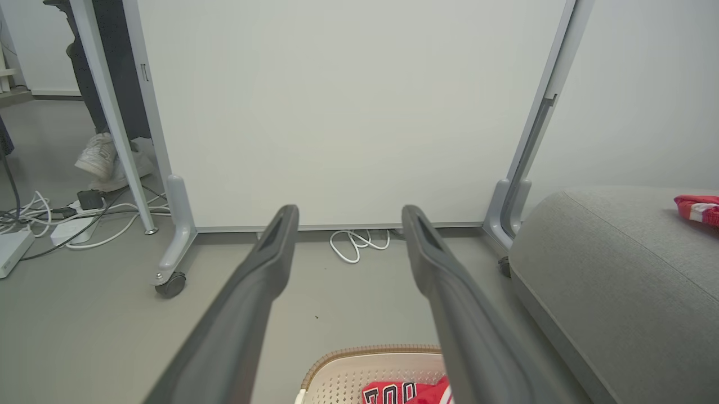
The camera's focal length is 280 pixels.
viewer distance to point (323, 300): 70.5 centimeters
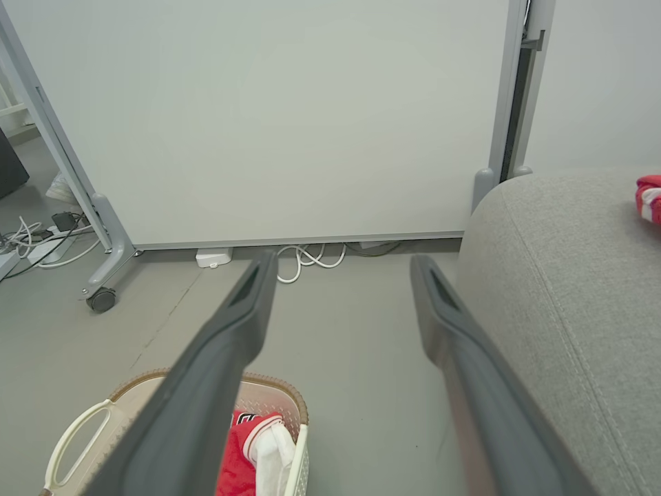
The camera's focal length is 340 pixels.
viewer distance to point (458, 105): 65.4 centimeters
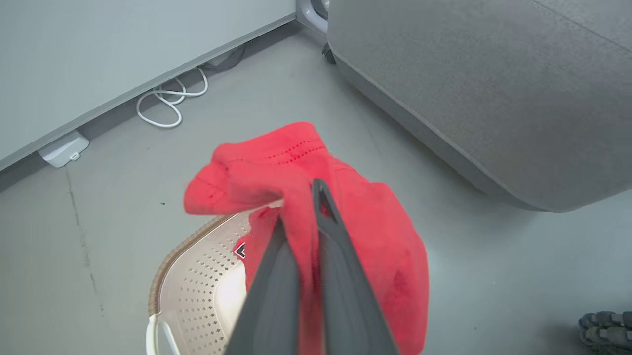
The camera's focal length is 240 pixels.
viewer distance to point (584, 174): 27.5 centimeters
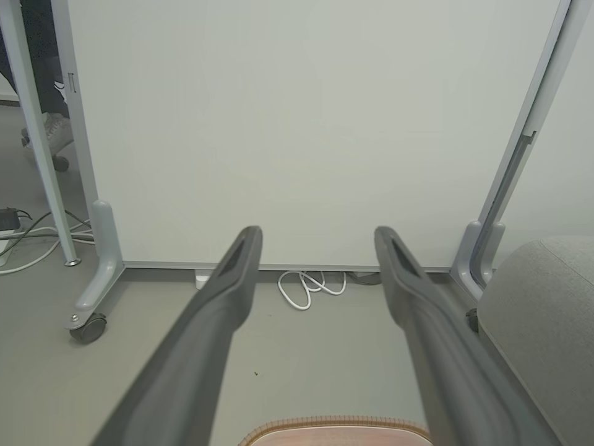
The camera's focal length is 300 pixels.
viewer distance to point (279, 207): 75.6 centimeters
